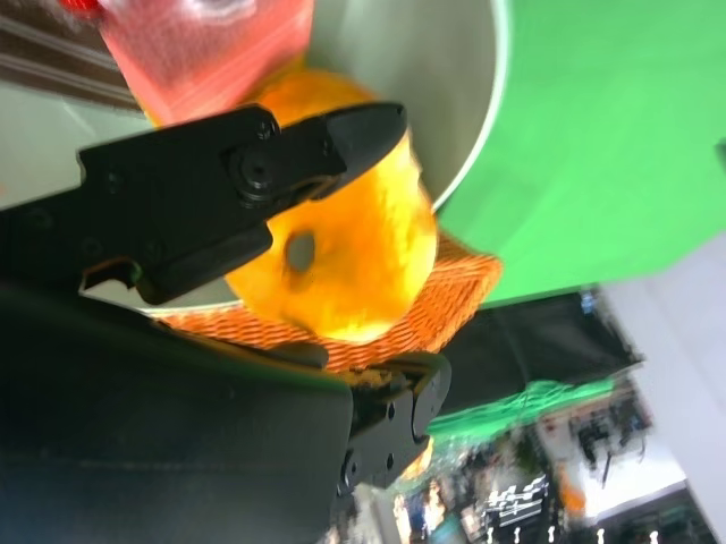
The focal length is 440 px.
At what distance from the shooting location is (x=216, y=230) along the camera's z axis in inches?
3.77

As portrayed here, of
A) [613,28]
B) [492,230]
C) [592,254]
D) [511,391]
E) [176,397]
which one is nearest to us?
[176,397]

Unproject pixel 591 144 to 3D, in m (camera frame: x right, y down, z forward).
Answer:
(0.184, -0.105, 0.361)

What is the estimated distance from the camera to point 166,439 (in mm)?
66

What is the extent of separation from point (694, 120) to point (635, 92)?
9.8 cm

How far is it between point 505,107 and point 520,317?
31.59 inches

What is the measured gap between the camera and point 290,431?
89mm

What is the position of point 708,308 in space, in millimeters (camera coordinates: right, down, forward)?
(1655, 184, 2123)

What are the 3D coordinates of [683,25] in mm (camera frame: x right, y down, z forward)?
(196, -153, 271)

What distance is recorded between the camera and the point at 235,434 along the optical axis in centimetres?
7.7

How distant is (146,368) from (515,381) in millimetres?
969

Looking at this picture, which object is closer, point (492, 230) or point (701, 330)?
point (492, 230)

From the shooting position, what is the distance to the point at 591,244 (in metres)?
0.55

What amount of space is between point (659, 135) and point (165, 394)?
1.437 ft

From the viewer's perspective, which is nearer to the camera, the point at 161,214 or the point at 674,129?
the point at 161,214

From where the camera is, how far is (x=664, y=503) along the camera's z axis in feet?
15.00

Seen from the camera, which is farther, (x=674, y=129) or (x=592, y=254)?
(x=592, y=254)

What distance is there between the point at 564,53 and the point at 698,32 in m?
0.10

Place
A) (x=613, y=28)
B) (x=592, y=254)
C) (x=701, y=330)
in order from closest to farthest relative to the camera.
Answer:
(x=613, y=28), (x=592, y=254), (x=701, y=330)

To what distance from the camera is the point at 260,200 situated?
0.10m

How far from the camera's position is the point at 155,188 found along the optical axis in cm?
8.9

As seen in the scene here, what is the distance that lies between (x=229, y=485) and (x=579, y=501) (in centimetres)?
360.4

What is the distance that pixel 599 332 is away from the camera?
3.369ft
